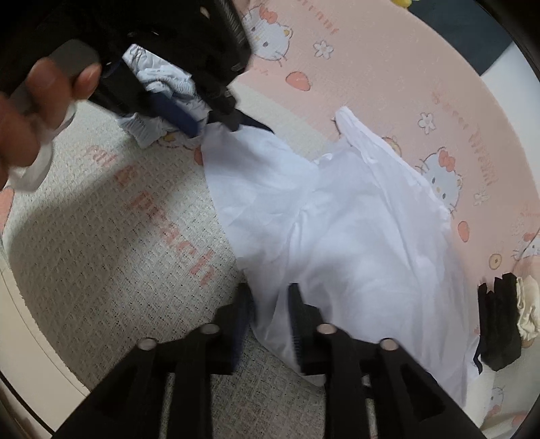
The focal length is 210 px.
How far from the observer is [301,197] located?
0.17 meters

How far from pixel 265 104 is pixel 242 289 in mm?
270

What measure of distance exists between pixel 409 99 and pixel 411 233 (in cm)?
35.3

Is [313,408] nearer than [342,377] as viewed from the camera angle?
No

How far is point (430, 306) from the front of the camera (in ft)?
0.55

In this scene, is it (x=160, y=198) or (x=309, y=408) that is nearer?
(x=309, y=408)

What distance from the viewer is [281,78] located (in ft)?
1.28

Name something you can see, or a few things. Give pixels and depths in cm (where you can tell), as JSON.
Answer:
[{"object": "white shirt", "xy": [354, 230], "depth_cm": 16.3}, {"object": "pink cartoon blanket", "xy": [388, 61]}]

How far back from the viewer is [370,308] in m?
0.13

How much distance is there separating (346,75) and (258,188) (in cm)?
42.6

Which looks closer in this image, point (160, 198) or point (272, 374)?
point (272, 374)

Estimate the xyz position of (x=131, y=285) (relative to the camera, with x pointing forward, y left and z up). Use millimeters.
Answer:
(92, 76, -29)

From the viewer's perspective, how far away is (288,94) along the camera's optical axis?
0.33 metres

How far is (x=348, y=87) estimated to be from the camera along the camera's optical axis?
366mm

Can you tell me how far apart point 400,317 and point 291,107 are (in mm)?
330

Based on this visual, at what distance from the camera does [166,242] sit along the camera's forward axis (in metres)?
0.11

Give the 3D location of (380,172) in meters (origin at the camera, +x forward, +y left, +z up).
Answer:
(0.290, -0.176, 0.096)

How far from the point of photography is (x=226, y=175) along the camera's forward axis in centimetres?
15.4
